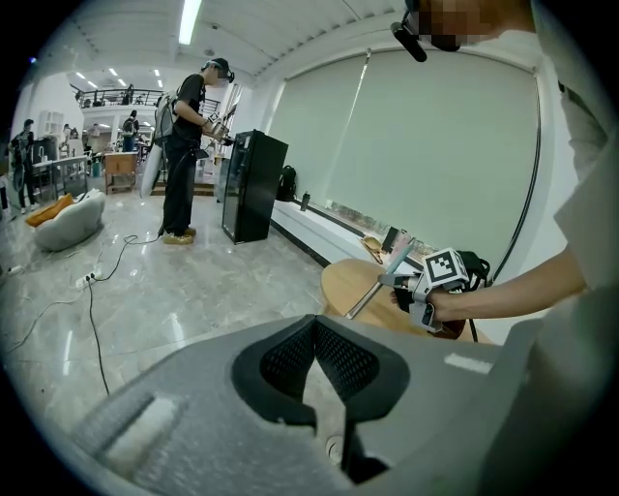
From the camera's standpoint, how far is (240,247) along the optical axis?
1.352 metres

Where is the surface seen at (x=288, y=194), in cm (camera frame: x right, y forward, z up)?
(-31.2, 192.9, 68.4)

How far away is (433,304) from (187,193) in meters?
1.537

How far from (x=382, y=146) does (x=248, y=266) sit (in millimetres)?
1574

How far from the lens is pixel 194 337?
0.530m

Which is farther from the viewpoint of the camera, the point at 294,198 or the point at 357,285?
the point at 294,198

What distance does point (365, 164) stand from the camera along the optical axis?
48.93 inches

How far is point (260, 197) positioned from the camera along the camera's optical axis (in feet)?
4.344

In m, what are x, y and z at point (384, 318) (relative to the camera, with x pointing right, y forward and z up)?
(0.237, 0.418, -0.242)

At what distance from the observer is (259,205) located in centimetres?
136.7

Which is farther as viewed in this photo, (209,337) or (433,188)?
(433,188)

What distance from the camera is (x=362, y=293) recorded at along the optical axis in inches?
20.38

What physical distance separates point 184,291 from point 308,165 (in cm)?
182.0

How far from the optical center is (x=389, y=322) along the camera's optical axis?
1.329 feet

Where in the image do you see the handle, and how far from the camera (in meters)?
[366, 299], 0.363 meters

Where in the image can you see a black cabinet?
[254, 183]

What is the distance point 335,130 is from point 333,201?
0.829m

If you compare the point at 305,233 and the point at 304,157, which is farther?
the point at 304,157

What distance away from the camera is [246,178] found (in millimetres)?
1126
